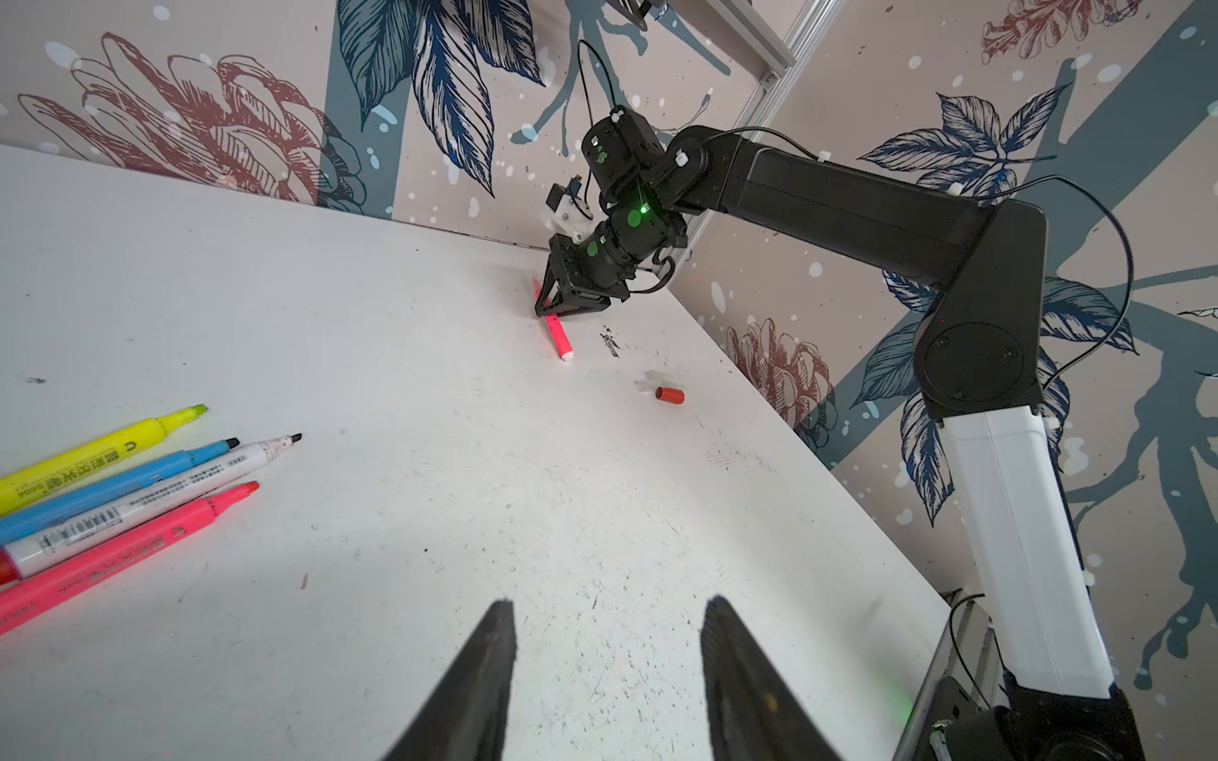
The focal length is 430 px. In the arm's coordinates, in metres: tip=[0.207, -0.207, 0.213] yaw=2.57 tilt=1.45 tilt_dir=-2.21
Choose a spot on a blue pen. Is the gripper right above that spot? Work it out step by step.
Blue pen: at (137, 479)
Going straight down, the gripper lands: below the image
Offset right in the image ≈ -0.184 m
Offset up in the image ≈ 0.115 m
Image right, in the arm's axes = (cos(yaw), sin(yaw)) = (cos(2.57), sin(2.57)) = (-0.841, 0.541)
Image up, in the arm's axes = (-sin(yaw), cos(yaw)) = (-0.541, -0.841)
Move = offset right * image right + offset up * image up = -0.184 * (-0.841, 0.541) + 0.115 * (-0.541, -0.841) = (0.093, -0.196) m
Goal = tip + move = (0.207, -0.207) + (0.093, -0.196) = (0.300, -0.403) m
Distance to move = sqrt(0.093^2 + (-0.196)^2) = 0.217 m
Lined up (within 0.02 m)? 0.217 >= 0.02, so no
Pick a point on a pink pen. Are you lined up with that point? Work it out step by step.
Pink pen: at (120, 556)
Going straight down, the gripper lands: below the image
Offset right in the image ≈ -0.165 m
Offset up in the image ≈ 0.078 m
Image right, in the arm's axes = (cos(yaw), sin(yaw)) = (cos(2.57), sin(2.57)) = (-0.841, 0.541)
Image up, in the arm's axes = (-sin(yaw), cos(yaw)) = (-0.541, -0.841)
Move = offset right * image right + offset up * image up = -0.165 * (-0.841, 0.541) + 0.078 * (-0.541, -0.841) = (0.097, -0.155) m
Goal = tip + move = (0.207, -0.207) + (0.097, -0.155) = (0.304, -0.362) m
Distance to move = sqrt(0.097^2 + (-0.155)^2) = 0.183 m
Lined up (within 0.02 m)? 0.183 >= 0.02, so no
